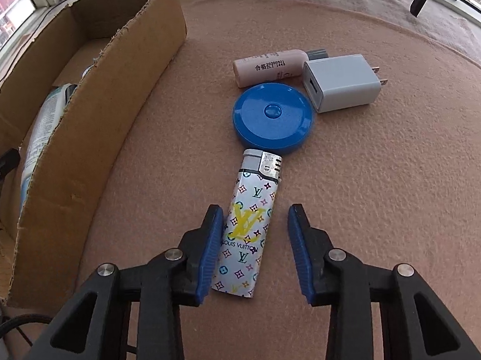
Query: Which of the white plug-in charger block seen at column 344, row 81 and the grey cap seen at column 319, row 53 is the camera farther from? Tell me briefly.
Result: The more distant is the grey cap.
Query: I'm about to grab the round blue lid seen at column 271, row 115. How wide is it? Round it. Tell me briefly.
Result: Approximately 5 cm.
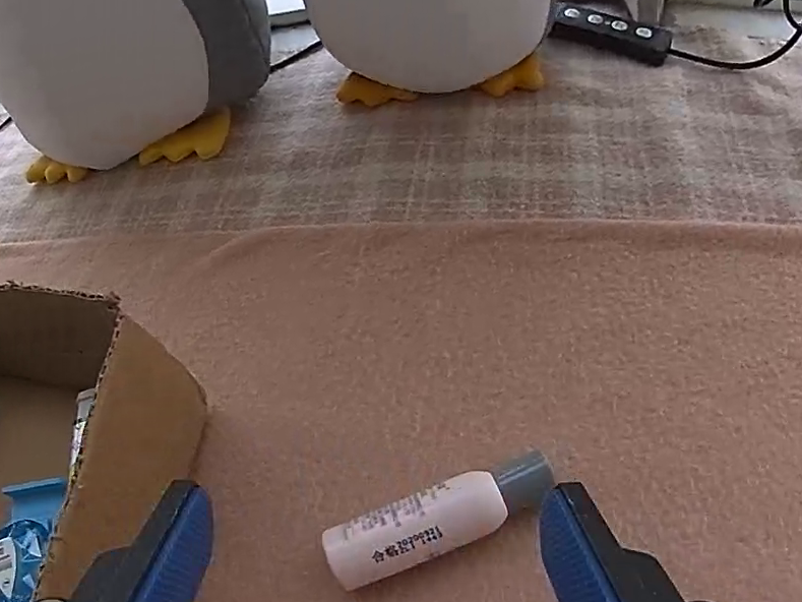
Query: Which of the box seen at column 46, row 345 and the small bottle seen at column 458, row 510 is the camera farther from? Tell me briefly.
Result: The more distant is the box.
